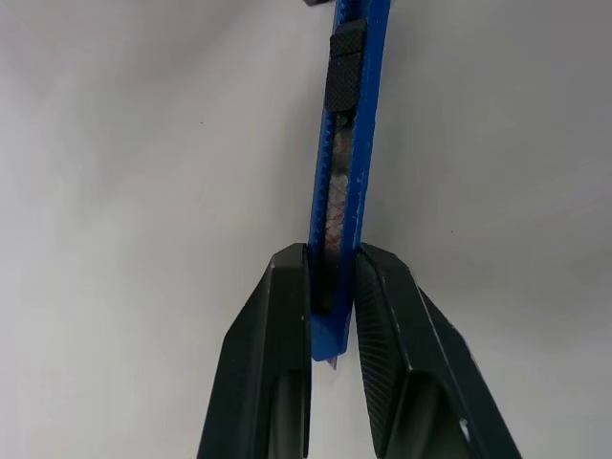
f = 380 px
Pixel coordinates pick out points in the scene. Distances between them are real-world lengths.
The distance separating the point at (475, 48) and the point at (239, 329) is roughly 8 cm.
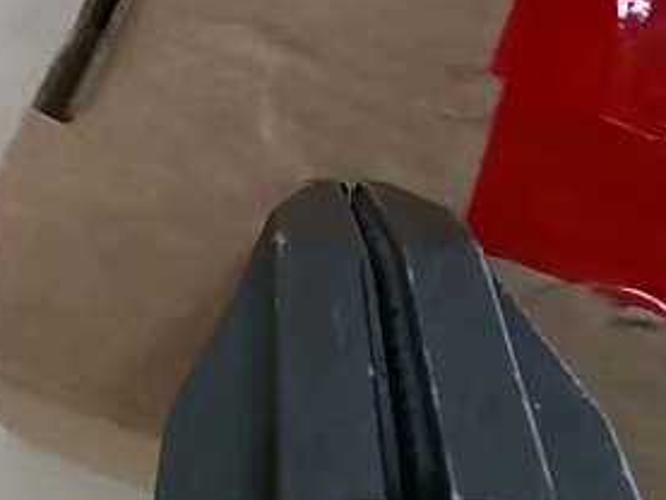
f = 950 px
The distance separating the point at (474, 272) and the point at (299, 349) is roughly 2 cm.
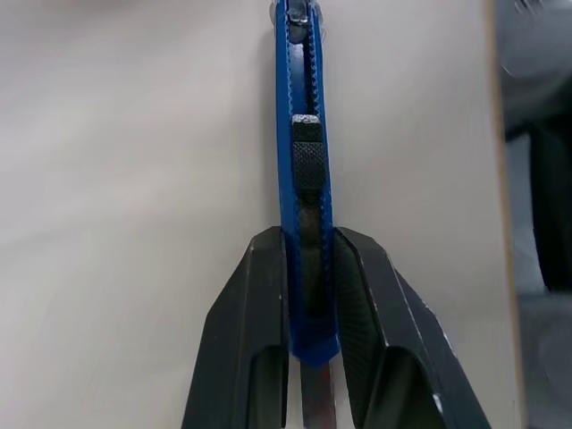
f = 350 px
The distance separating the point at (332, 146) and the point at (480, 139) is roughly 4 cm.
